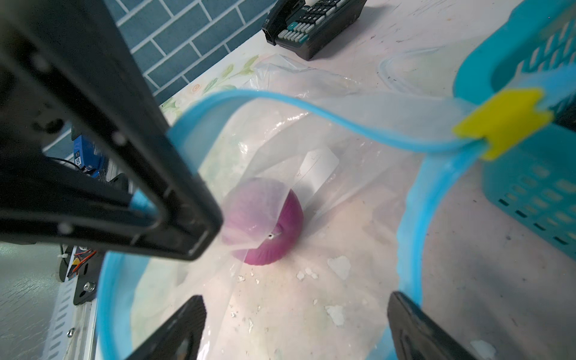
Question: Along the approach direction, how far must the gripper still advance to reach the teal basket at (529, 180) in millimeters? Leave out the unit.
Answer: 39

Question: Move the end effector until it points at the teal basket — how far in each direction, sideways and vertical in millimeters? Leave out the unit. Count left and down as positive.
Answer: (-132, -41)

